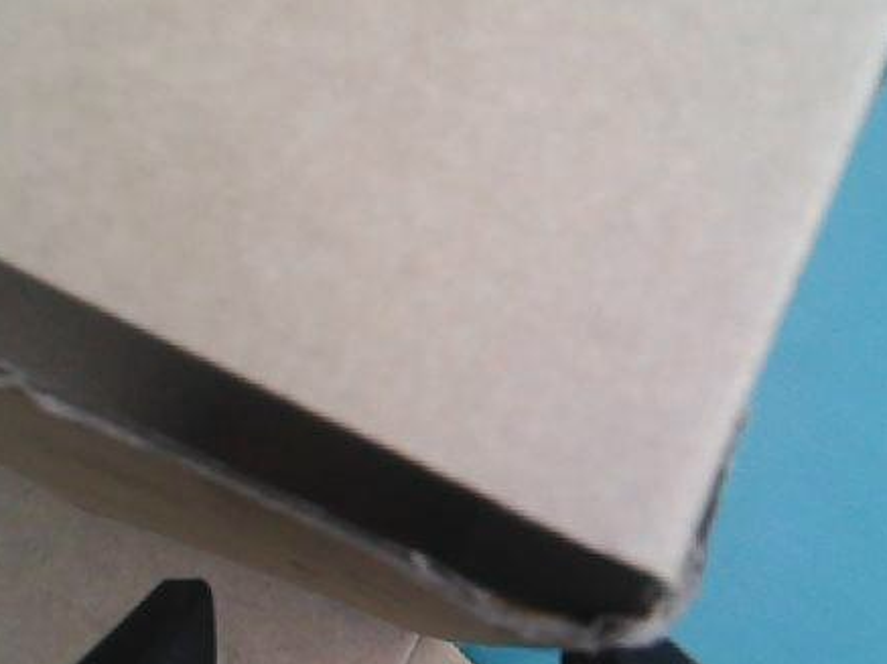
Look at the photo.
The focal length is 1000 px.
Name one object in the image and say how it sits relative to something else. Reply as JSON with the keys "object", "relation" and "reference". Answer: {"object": "cardboard box", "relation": "next to", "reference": "blue surface"}
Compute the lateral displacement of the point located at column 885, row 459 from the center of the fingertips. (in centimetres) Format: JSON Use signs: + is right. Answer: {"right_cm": 13.7}
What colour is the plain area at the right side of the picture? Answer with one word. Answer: Blue
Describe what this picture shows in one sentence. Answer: A blurry close-up of a brown cardboard box with a dark gap along its torn edge, with a blue area to the right and the black tips of a gripper at the bottom.
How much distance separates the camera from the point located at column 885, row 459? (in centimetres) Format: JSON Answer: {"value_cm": 27.5}
